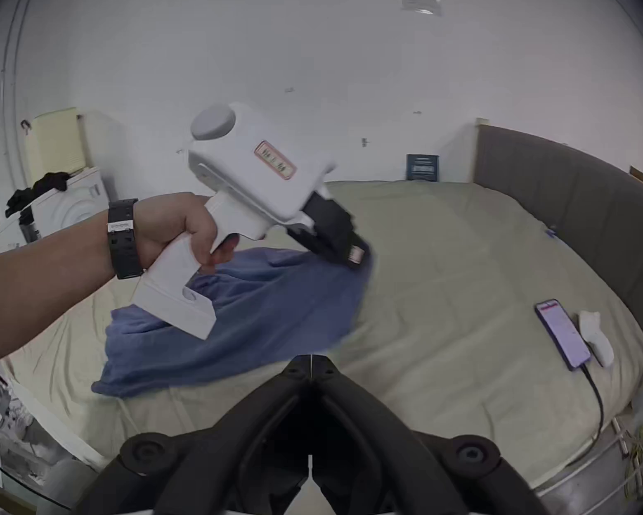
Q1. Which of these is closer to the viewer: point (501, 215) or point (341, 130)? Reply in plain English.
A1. Comparing how far point (501, 215) and point (341, 130) are from the camera, the nearer is point (501, 215).

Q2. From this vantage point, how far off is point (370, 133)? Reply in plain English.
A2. The distance from the camera to point (370, 133) is 101.8 centimeters.

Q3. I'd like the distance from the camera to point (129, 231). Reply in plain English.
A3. In this image, the depth of point (129, 231) is roughly 15.2 centimeters.

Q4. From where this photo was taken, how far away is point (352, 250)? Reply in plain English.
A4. Point (352, 250) has a depth from the camera of 27.7 centimeters.

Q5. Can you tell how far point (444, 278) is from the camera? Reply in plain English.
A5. Point (444, 278) sits 44.6 centimeters from the camera.

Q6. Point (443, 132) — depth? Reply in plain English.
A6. In camera coordinates, point (443, 132) has a depth of 98.4 centimeters.

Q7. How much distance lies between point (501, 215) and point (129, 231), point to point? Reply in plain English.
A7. The vector from point (501, 215) to point (129, 231) has a length of 90.4 centimeters.

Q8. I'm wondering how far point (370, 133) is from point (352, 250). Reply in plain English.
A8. The distance separating point (352, 250) and point (370, 133) is roughly 96.7 centimeters.

